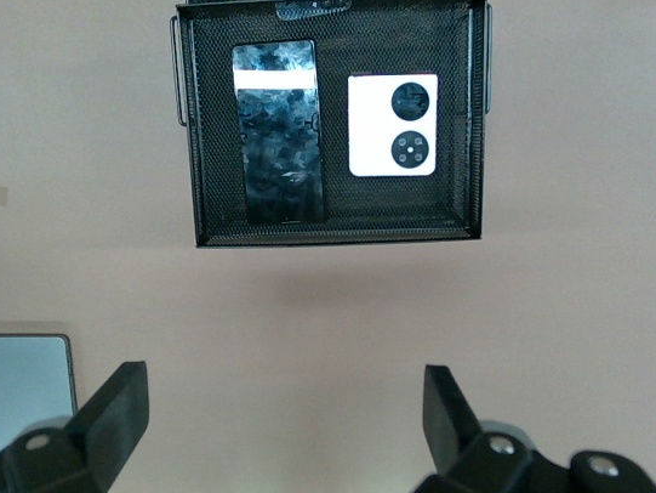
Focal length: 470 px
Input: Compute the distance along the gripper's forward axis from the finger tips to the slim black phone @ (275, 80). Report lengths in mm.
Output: 258 mm
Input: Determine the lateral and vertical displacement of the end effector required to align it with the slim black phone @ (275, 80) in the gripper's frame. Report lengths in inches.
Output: 1.0 in to the left and 5.4 in up
